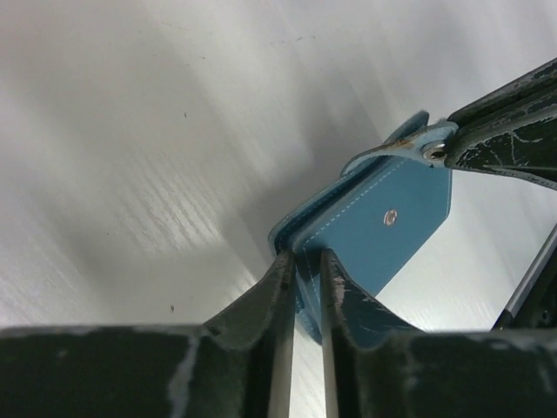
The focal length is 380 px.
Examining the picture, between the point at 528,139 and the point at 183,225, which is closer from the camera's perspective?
the point at 528,139

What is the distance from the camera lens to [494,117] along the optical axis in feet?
0.340

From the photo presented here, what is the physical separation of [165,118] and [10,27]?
54 mm

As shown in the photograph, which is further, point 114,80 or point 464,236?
point 464,236

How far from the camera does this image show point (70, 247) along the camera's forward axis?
13.9cm

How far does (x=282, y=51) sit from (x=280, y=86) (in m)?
0.017

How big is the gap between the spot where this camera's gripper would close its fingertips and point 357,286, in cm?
4.9

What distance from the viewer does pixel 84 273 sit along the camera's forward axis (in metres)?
0.141

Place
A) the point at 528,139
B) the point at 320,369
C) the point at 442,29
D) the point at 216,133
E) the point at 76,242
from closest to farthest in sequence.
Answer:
the point at 528,139 → the point at 76,242 → the point at 216,133 → the point at 320,369 → the point at 442,29

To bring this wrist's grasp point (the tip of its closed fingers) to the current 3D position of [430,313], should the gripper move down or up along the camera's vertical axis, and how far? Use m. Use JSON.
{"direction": "down", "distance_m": 0.047}

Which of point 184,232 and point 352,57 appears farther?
point 352,57

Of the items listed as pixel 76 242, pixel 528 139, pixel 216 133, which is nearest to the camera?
pixel 528 139

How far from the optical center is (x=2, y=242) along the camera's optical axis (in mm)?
130

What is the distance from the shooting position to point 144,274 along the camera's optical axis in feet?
0.493

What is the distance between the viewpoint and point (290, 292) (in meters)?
0.109

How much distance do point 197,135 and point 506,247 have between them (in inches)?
9.57

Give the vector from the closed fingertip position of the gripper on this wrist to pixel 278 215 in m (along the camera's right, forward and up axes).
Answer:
(-0.012, 0.030, 0.016)

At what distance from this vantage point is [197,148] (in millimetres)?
161

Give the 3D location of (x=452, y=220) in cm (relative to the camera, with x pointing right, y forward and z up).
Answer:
(11.6, 24.1, -0.8)

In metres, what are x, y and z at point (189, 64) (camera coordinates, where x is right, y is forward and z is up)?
(-0.037, 0.160, 0.060)

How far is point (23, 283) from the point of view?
0.435 ft

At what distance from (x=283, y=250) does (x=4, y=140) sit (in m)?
0.099

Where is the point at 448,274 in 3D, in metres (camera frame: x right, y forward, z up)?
(0.112, 0.239, -0.043)

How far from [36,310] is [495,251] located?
0.276m

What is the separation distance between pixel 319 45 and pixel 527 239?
23.2 centimetres

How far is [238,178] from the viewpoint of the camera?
6.66 inches

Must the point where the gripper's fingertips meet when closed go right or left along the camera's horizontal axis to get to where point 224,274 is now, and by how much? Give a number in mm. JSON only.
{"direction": "left", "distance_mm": 35}
